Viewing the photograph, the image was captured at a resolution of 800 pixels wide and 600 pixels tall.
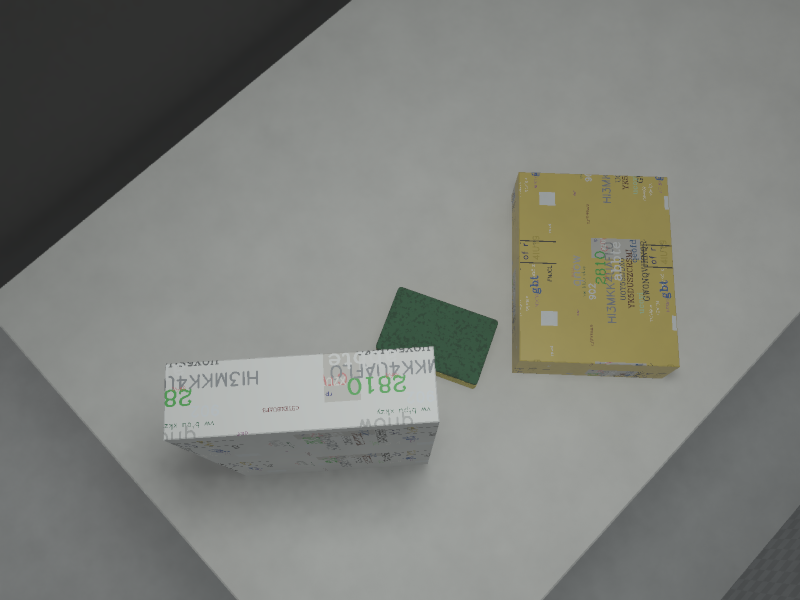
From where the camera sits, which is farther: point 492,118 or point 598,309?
point 492,118

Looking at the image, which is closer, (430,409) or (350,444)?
(430,409)

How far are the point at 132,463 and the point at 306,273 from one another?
275 millimetres

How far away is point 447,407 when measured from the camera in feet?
2.76

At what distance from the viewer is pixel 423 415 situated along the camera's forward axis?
21.25 inches

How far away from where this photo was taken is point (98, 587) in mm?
1446

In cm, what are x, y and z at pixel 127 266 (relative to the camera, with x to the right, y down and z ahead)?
(-31.0, -3.8, 89.1)

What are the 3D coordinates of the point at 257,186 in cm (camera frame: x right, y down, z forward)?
(-16.7, -13.3, 92.0)

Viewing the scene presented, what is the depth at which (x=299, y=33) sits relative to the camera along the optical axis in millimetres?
1014

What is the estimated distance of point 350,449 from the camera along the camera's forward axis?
2.155 ft

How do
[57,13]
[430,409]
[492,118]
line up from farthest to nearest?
[492,118] > [57,13] > [430,409]

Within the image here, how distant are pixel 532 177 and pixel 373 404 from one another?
0.41 metres

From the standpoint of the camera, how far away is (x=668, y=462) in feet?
4.95

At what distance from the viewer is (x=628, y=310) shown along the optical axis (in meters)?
0.81

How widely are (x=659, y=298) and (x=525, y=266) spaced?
5.59 inches

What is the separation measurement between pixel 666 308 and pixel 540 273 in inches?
5.27

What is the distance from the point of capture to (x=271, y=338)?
0.86 metres

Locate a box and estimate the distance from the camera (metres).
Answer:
(305,410), 0.541 metres
